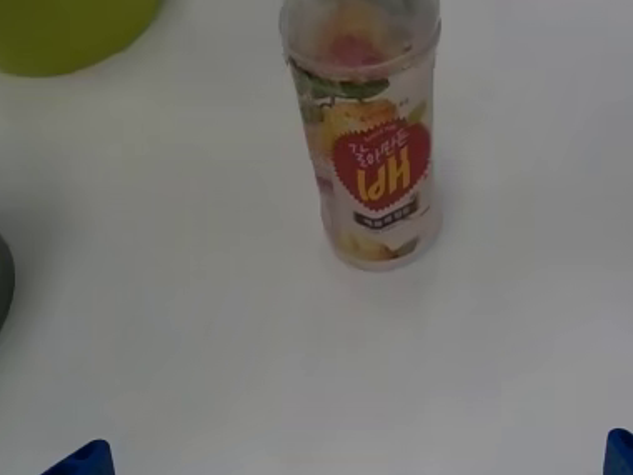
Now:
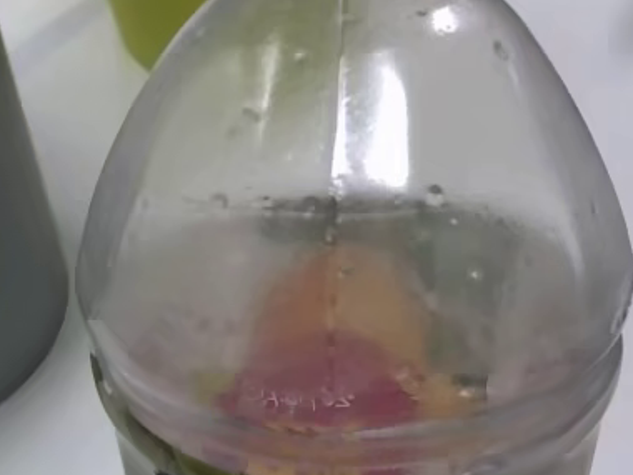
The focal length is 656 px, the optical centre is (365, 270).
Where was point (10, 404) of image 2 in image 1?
out of view
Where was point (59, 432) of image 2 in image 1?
[43, 348]
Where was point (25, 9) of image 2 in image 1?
out of view
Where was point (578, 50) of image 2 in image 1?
out of view
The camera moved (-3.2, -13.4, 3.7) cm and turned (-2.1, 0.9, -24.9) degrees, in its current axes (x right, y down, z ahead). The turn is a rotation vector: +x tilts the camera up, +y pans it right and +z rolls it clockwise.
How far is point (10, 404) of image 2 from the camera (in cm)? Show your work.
Same point in image 1: out of view, so can't triangulate
Depth by eye ≈ 33.8 cm
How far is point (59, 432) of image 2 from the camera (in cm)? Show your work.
Same point in image 1: (43, 348)
Lens distortion: small
Corrected for the turn = (43, 348) rotated by (2.1, -0.9, 24.9) degrees = (33, 179)
Disparity in y = 179 − 432 = -253 px
Pixels from centre = 179 − 270 = -91 px
Depth = (focal length × move down − pixels from centre × move ahead) ÷ disparity = (656 × (-13.4) − (-91) × 3.7) ÷ (-253) = (-8790.4 − (-336.7)) ÷ (-253) = -8453.7 ÷ (-253) = 33.4 cm
